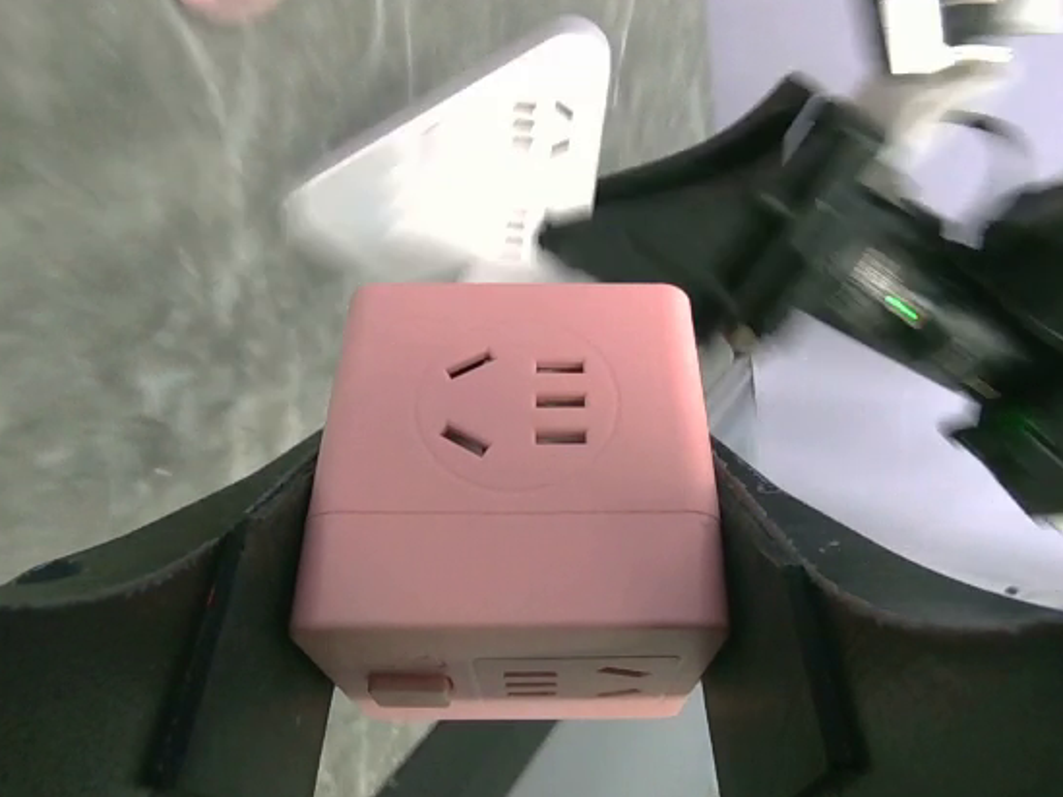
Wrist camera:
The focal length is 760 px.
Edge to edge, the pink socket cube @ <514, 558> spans 2.2 inches.
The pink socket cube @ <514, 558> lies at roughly 3.9 inches from the camera.
